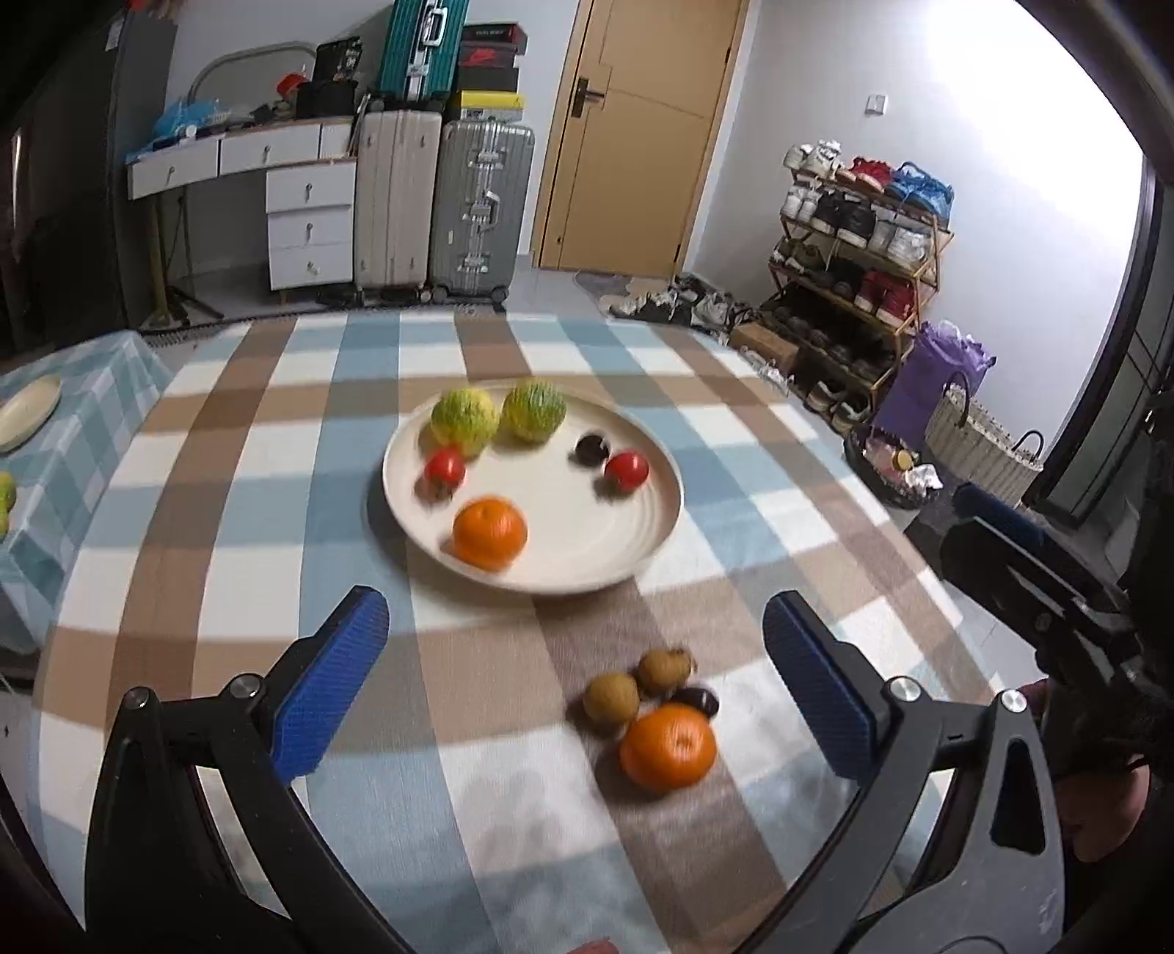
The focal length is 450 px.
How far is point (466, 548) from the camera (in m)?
0.291
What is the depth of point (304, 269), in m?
1.689
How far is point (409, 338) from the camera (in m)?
0.563
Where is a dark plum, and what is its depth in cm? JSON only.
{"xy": [698, 701], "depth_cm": 23.3}
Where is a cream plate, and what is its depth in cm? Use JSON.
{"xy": [588, 551], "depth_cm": 33.9}
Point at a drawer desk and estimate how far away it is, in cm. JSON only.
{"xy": [309, 213], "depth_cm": 151.8}
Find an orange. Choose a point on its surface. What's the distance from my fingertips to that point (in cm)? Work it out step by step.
Where the fingertips would meet: at (574, 577), depth: about 13.1 cm
Orange: at (490, 533), depth: about 29.1 cm
Forward = object depth - fingertip depth = 29.1 - 13.1 = 16.0 cm
Right of the fingertips: about -5.6 cm
Down from the fingertips: about 1.3 cm
Distance = sqrt(forward^2 + right^2 + down^2) = sqrt(16.0^2 + (-5.6)^2 + 1.3^2) = 17.0 cm
